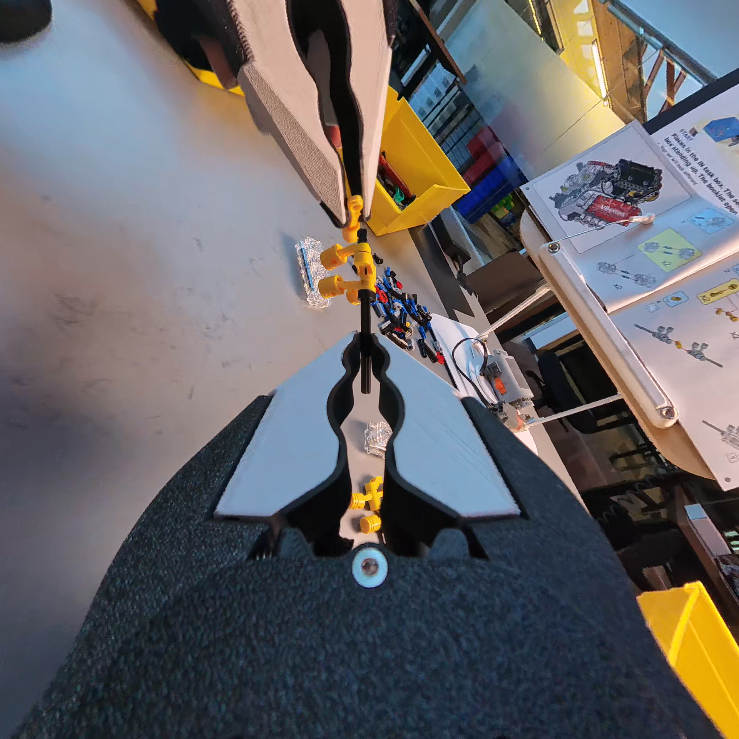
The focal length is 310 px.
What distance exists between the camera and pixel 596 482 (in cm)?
292.9

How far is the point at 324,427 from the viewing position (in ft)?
0.279

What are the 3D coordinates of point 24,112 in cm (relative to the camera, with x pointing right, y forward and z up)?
(-20.1, 18.1, 15.0)

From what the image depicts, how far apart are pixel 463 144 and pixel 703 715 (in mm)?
5901

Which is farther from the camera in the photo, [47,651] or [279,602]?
[47,651]

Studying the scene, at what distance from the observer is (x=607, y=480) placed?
10.612 feet

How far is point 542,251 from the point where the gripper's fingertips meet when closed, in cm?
29.4

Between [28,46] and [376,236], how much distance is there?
335 mm

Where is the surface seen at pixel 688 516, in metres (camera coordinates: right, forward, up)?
(1.305, 1.270, -0.603)

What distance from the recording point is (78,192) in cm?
18.0

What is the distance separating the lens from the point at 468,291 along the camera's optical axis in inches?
24.98

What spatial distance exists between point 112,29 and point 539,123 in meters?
5.006

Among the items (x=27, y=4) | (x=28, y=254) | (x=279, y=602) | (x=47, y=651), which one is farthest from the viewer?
(x=27, y=4)

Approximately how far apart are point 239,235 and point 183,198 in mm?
44

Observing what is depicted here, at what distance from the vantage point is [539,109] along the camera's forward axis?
12.413ft

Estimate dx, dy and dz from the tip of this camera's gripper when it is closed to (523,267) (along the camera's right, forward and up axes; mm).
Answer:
(1125, 2110, 731)

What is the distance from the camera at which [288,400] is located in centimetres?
9.5

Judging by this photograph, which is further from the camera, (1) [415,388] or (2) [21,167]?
(2) [21,167]

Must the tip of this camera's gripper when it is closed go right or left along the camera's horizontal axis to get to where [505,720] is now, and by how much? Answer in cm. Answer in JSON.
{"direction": "right", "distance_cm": 1.6}

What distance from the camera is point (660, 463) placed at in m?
3.722

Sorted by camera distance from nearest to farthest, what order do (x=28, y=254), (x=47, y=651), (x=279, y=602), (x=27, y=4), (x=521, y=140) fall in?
(x=279, y=602) < (x=47, y=651) < (x=28, y=254) < (x=27, y=4) < (x=521, y=140)

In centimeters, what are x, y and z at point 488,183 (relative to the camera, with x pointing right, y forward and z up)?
(175.5, 456.7, 274.7)

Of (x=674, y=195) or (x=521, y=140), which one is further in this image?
(x=521, y=140)

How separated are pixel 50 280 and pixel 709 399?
47.9 cm

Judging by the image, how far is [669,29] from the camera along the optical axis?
113.54 inches

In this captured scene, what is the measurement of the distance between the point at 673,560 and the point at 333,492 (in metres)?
2.093

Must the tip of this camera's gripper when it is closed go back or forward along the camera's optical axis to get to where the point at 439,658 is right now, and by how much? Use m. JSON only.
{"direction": "back", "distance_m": 0.110}
